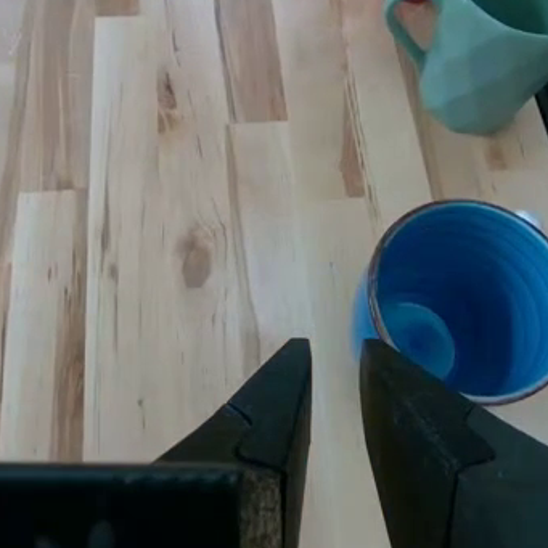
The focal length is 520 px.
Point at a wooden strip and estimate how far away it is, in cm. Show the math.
Location: (42, 370)
Endpoints: (7, 324), (83, 326)
Size in pixels = √((83 - 7)² + (326 - 324)²) = 76 px
Actual size ≈ 4.3 cm
Depth = focal length · actual size / size in pixels = 520 · 4.3 / 76 = 29.4 cm
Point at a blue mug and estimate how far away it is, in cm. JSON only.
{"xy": [468, 301], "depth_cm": 27.8}
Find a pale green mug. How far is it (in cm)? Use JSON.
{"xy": [532, 5], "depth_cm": 32.5}
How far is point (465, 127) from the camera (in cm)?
35.7
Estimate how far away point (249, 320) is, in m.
0.306
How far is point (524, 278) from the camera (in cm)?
23.7
